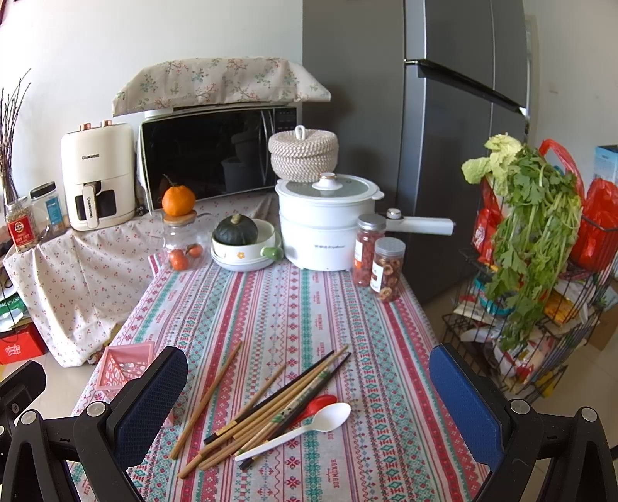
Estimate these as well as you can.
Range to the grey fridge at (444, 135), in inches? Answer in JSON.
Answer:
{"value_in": 27.2}
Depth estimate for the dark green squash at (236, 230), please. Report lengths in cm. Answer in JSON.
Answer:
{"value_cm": 63.4}
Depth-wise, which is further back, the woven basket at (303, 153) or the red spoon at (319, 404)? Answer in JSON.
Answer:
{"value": "woven basket"}
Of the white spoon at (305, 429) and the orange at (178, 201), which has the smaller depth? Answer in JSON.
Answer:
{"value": "white spoon"}
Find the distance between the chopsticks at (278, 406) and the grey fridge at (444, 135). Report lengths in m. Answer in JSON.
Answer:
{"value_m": 0.771}
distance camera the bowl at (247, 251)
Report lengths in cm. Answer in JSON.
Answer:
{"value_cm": 62.0}
